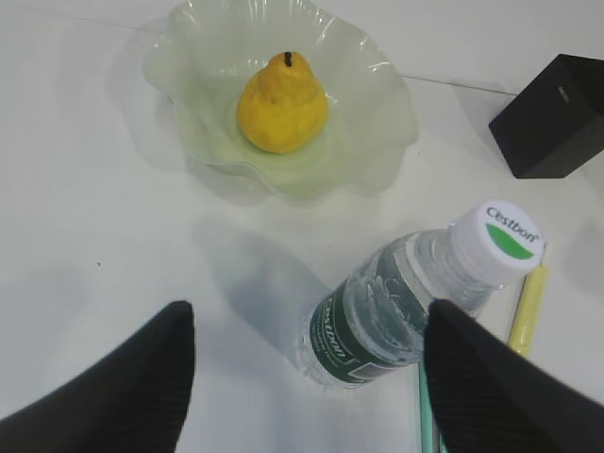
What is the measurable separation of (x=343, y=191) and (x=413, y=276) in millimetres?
196

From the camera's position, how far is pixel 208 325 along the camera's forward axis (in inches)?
12.09

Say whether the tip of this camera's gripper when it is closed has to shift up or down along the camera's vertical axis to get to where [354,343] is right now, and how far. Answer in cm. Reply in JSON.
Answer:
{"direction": "down", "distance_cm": 3.9}

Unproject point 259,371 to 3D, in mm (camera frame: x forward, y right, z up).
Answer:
(303, -28, -104)

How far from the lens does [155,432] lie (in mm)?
92

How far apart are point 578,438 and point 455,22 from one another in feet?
2.049

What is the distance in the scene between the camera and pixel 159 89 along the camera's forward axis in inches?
13.09

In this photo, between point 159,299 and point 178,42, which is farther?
point 178,42

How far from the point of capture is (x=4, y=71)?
0.353 m

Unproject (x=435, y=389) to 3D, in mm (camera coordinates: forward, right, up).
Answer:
(111, 32, -42)

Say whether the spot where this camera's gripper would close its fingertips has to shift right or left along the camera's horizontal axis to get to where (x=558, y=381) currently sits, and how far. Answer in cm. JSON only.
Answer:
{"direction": "right", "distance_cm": 4.1}

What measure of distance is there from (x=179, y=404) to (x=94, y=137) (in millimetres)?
293

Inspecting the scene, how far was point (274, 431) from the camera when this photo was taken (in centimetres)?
28.8

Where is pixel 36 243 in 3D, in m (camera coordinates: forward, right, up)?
(0.299, -0.170, -0.020)

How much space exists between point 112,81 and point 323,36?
0.625ft

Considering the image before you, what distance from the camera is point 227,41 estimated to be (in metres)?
0.406

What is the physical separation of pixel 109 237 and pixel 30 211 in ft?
0.170

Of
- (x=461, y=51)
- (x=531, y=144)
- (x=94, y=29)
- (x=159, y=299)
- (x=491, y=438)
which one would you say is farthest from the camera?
(x=461, y=51)

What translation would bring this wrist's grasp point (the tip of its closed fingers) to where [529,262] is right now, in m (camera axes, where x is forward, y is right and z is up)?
(0.062, 0.086, 0.012)

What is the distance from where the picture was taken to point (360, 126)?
427mm

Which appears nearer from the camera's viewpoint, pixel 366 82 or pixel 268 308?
pixel 268 308

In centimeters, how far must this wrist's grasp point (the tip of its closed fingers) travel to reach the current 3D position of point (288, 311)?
21.3

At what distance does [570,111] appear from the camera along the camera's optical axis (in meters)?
0.428

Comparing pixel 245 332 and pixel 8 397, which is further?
pixel 245 332

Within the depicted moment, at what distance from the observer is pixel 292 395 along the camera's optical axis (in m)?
0.302

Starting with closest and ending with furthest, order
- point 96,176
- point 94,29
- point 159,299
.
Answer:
point 159,299
point 96,176
point 94,29

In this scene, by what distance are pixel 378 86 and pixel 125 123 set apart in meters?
0.222
